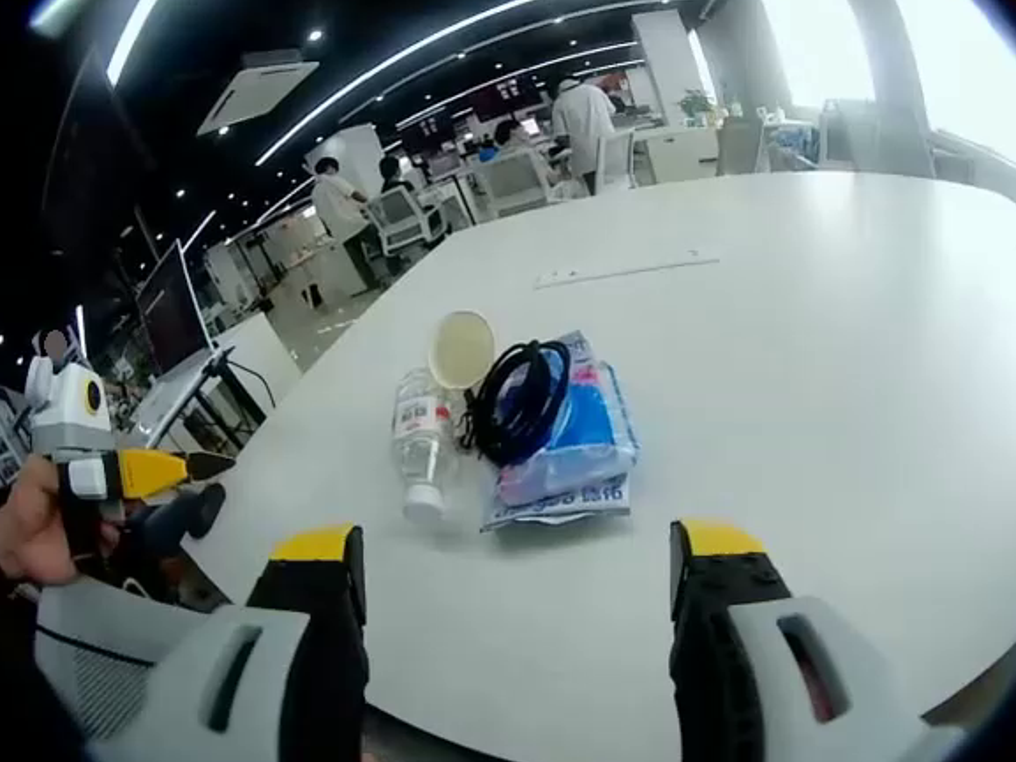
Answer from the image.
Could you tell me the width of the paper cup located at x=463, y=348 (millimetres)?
65
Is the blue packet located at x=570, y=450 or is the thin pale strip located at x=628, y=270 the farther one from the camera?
thin pale strip
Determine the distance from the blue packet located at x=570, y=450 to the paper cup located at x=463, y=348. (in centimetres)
15.9
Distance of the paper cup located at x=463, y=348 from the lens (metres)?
0.353
